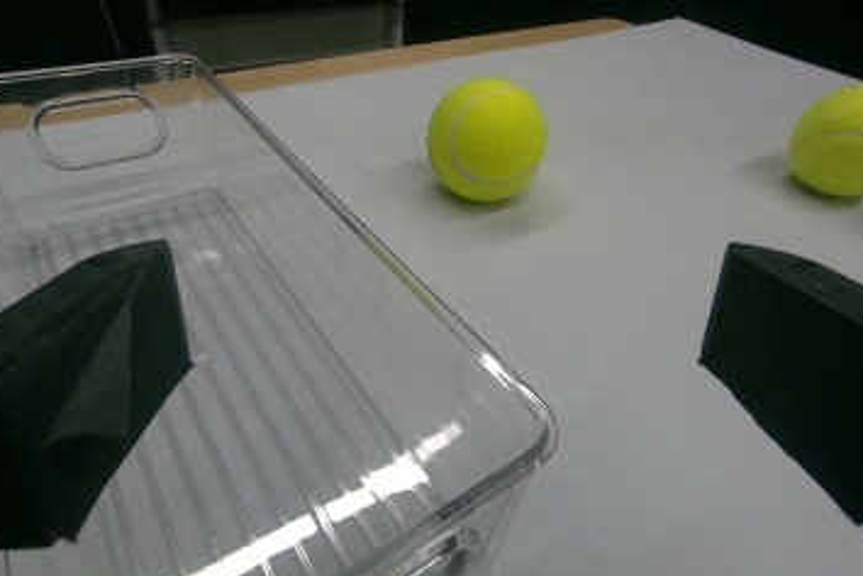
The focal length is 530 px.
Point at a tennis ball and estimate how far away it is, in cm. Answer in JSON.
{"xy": [856, 140], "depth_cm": 30.4}
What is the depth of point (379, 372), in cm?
20.9
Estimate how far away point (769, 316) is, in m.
0.08
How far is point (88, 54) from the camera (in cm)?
138.9
